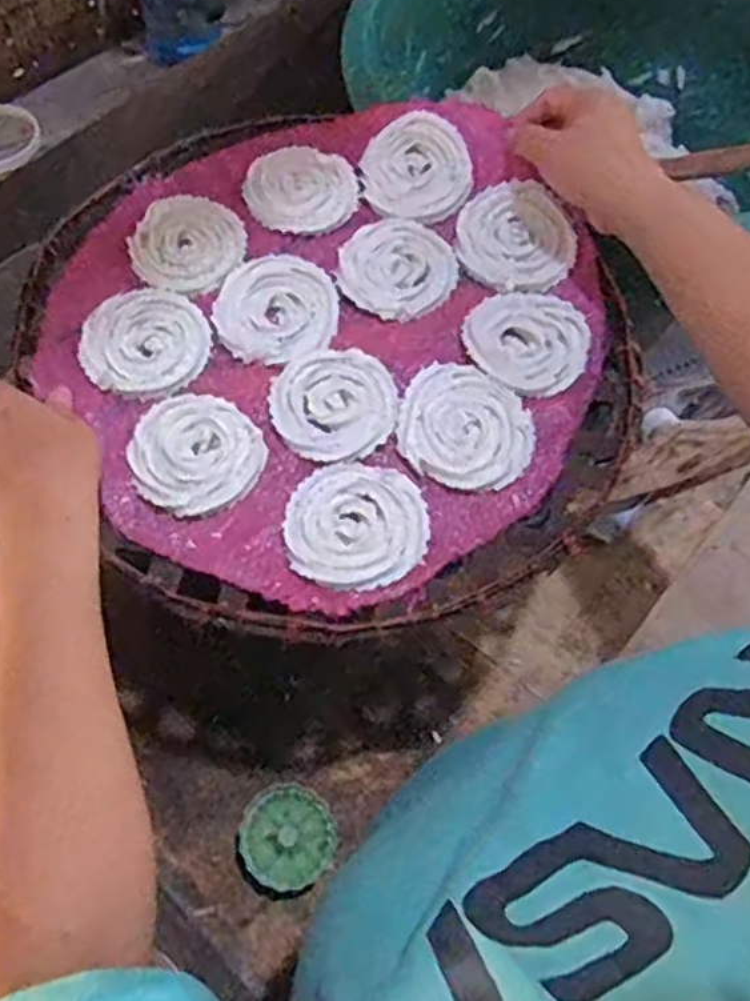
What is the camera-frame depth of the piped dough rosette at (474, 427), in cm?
48.5
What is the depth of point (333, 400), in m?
0.492
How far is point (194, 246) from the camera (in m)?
0.551
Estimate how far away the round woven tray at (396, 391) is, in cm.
51.4
